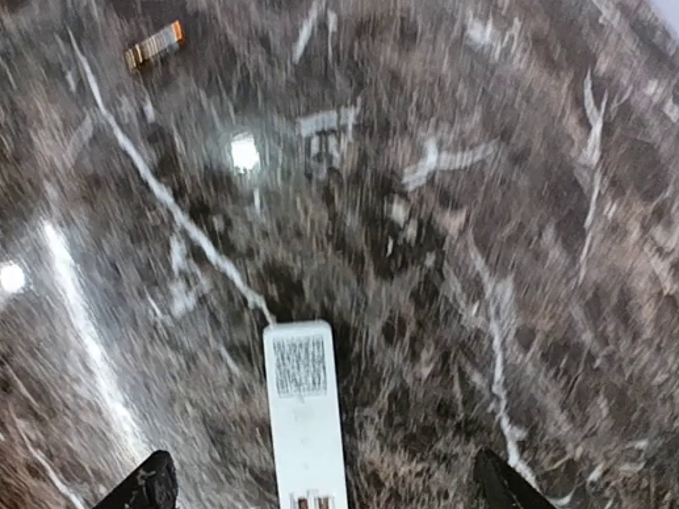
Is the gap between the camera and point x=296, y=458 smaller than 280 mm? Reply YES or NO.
YES
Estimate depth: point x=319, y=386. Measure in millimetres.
220 mm
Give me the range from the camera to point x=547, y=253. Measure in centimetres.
27.0 cm
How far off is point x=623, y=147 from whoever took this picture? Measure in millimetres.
295 mm
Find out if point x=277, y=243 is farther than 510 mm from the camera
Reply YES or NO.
NO
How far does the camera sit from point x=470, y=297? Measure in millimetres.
259 mm
